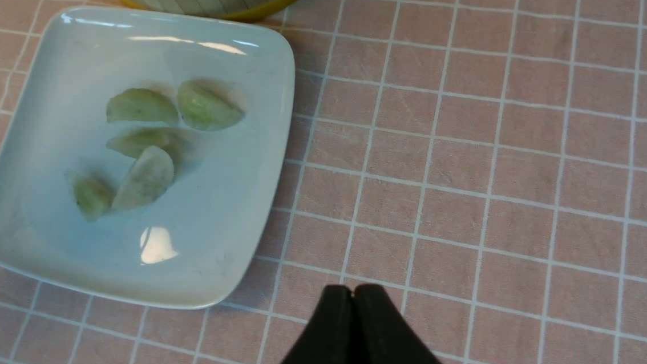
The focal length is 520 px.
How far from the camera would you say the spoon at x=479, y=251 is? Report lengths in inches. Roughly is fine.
I can't find the spoon in this picture.

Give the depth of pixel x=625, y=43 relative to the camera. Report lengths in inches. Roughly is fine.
16 inches

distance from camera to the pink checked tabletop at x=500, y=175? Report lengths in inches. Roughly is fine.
15 inches

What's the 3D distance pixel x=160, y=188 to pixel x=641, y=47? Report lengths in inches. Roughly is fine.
15 inches

